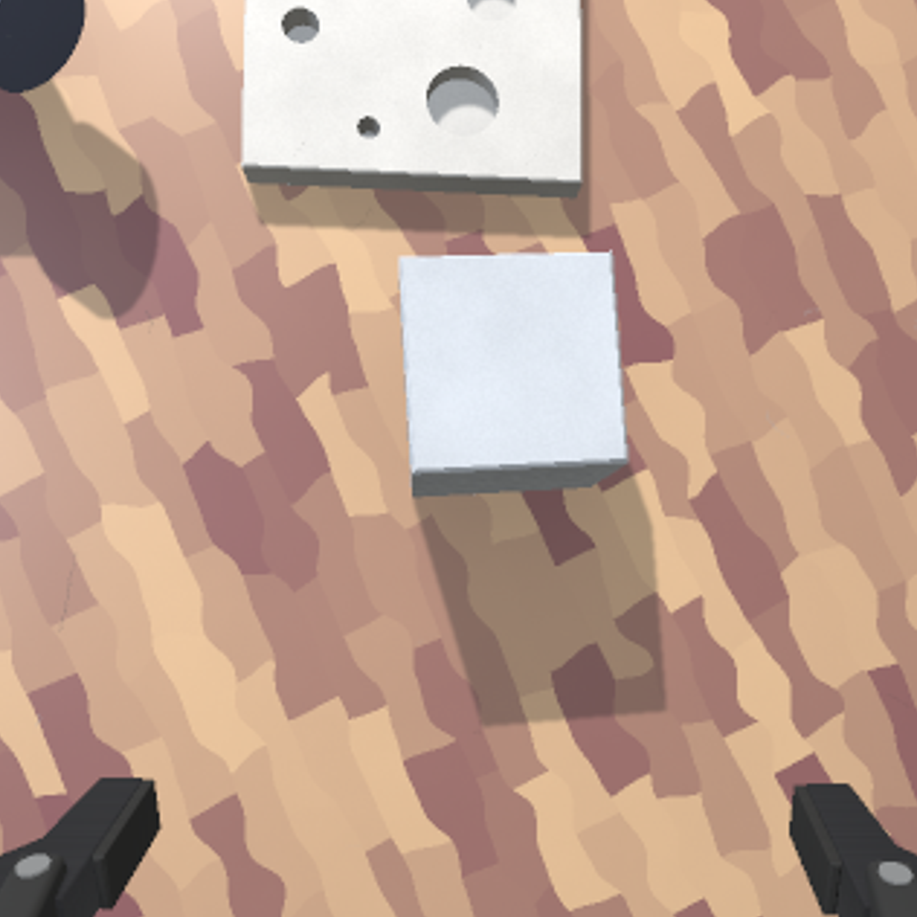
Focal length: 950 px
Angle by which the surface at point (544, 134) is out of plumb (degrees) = 90
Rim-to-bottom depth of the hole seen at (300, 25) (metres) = 0.008
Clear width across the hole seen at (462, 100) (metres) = 0.019
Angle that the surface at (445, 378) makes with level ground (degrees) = 0
